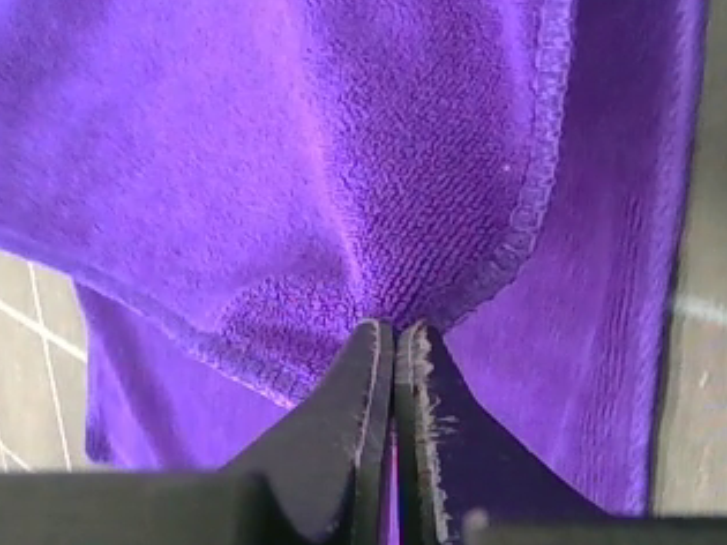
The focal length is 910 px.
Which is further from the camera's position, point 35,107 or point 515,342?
point 35,107

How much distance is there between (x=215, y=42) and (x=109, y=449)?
0.791ft

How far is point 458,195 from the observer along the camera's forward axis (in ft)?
0.526

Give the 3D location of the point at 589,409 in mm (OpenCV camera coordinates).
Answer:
(53, 32, 210)

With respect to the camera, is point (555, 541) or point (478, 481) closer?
point (555, 541)

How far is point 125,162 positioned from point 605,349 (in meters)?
0.143

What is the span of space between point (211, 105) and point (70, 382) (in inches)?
10.17

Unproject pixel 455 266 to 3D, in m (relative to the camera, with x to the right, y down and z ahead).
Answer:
(0.016, -0.001, 0.154)

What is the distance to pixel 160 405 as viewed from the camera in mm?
371

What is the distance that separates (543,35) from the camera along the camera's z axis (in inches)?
6.56

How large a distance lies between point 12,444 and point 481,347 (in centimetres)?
41.3

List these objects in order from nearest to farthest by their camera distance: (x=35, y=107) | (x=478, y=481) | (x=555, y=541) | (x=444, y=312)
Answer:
1. (x=555, y=541)
2. (x=478, y=481)
3. (x=444, y=312)
4. (x=35, y=107)

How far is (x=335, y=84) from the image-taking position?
18.7 cm

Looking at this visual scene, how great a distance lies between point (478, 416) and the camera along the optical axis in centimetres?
10.1

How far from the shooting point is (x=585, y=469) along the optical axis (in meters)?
0.214

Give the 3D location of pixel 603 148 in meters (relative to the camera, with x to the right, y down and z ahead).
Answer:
(0.050, -0.026, 0.187)

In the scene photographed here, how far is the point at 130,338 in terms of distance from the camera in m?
0.379

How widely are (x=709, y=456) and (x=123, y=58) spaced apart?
0.192 meters

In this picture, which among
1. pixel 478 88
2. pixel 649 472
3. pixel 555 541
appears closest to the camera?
pixel 555 541

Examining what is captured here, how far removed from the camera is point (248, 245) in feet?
0.706

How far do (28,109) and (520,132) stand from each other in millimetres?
183

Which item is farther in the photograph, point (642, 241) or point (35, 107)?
point (35, 107)

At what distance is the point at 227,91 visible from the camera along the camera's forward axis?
23.4 cm
